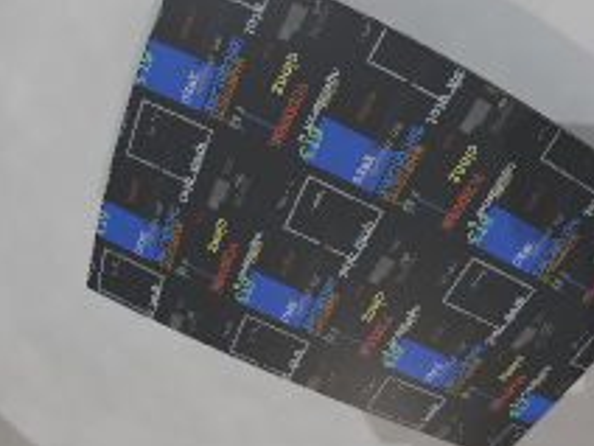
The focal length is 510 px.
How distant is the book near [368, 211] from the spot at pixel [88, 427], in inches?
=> 9.5
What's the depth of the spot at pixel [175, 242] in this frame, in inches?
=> 7.5
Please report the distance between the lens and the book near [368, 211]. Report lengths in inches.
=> 6.7
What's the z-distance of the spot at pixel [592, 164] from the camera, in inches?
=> 5.8
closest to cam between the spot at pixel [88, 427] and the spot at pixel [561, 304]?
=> spot at pixel [561, 304]
